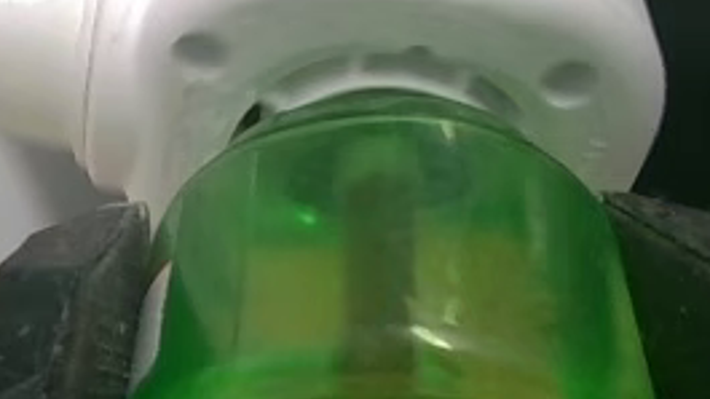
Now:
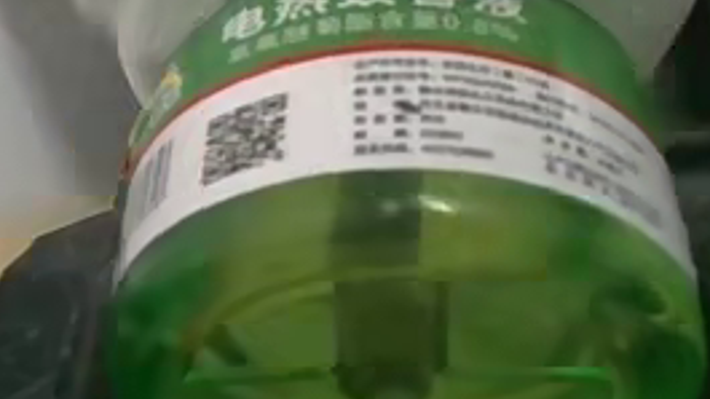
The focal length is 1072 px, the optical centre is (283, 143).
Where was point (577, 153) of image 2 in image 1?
moved
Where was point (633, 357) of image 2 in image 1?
on the gripper
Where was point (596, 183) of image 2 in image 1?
moved
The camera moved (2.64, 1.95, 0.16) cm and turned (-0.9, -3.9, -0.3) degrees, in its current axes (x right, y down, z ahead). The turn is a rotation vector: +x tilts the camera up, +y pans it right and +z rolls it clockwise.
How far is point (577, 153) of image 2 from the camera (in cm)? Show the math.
Same point in image 1: it moved, so can't triangulate
Depth ≈ 6.7 cm
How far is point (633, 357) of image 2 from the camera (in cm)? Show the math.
Same point in image 1: it moves with the camera, so can't triangulate
Depth ≈ 7.0 cm
